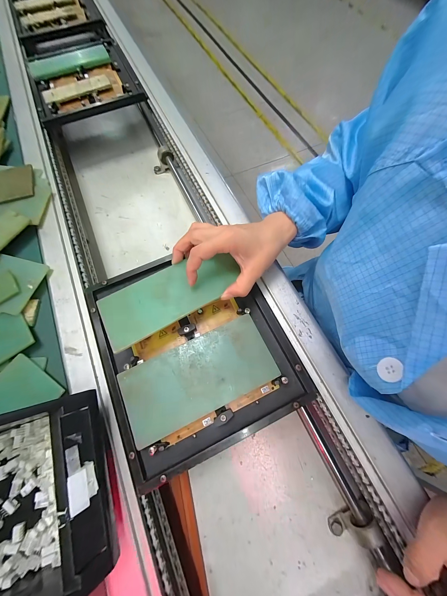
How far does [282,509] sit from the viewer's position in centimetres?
31.2

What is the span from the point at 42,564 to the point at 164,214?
54.0 cm

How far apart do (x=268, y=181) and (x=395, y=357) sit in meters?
0.245

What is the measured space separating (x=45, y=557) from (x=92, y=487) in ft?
0.281

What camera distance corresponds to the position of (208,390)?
25.6 centimetres

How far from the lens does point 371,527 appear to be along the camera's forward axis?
267 millimetres

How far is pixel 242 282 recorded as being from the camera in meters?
0.259

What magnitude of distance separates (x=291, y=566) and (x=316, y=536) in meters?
0.050

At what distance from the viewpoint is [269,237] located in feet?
0.853

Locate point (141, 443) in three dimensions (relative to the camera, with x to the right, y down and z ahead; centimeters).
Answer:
(-9.5, 16.7, 24.0)

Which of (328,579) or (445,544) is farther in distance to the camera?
(328,579)

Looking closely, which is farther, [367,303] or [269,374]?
[269,374]

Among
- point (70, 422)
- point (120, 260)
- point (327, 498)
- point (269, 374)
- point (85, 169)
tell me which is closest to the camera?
point (70, 422)

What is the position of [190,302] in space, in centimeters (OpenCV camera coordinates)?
(-4.3, 0.6, 27.1)

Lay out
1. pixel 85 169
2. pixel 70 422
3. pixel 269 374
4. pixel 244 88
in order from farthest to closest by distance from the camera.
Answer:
pixel 244 88 → pixel 85 169 → pixel 269 374 → pixel 70 422

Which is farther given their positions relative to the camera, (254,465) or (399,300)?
(254,465)

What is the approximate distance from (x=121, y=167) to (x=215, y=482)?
70.7cm

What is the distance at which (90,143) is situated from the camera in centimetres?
57.7

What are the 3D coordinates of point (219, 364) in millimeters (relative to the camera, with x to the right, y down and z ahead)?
(-5, 86, 270)

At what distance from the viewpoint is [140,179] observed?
0.536m

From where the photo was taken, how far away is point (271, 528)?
30.4cm

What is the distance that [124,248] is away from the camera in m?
0.466

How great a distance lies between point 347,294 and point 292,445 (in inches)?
10.84
